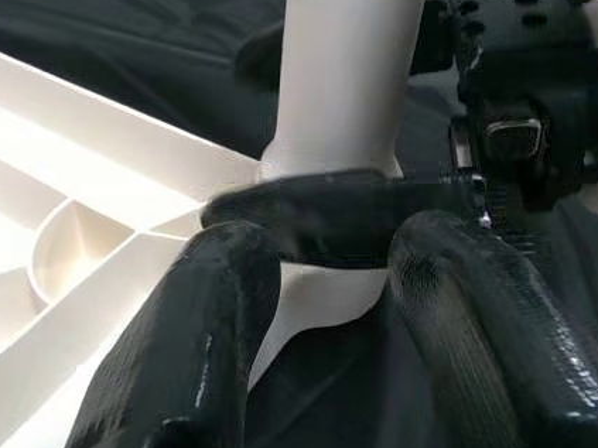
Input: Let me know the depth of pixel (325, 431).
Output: 18.7 cm
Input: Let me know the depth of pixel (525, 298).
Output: 6.6 cm
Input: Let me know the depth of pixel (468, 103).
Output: 13.4 cm
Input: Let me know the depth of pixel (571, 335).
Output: 6.2 cm
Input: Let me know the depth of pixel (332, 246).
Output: 13.7 cm
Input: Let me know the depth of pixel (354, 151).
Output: 16.2 cm
